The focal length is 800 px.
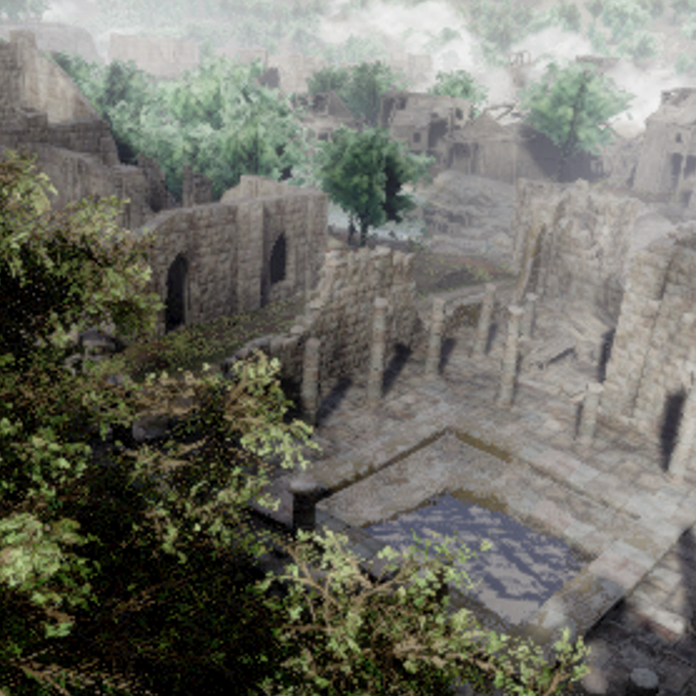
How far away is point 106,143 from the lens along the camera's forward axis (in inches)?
2242

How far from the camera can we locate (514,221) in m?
53.3

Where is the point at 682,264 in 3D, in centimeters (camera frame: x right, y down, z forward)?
(1149, -286, 2677)

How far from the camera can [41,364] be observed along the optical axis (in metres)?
12.9

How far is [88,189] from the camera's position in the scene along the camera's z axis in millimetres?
50559

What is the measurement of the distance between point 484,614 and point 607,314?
24210 mm

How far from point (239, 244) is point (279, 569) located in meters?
30.4

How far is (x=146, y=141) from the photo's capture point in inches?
2371

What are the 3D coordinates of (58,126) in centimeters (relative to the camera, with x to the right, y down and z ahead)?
(-1872, -1438, 5471)

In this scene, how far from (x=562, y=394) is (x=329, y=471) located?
462 inches

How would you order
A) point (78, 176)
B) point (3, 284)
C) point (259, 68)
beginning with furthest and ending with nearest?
point (259, 68), point (78, 176), point (3, 284)

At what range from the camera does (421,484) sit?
25.4m

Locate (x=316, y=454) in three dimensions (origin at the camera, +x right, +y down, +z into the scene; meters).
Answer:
(-0.98, 3.52, 26.31)

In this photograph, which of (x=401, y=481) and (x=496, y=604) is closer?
(x=496, y=604)

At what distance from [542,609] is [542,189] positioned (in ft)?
121

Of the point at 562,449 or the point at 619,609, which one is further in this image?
the point at 562,449

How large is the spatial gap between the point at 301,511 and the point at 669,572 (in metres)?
10.9

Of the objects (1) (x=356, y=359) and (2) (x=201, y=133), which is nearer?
(1) (x=356, y=359)

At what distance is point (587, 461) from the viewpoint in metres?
26.6

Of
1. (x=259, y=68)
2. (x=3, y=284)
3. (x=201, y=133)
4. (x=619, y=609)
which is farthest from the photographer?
(x=259, y=68)

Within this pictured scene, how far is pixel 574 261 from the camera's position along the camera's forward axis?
4022 centimetres

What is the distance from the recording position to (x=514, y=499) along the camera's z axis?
2467 cm

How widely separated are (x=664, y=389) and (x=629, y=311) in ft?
10.3
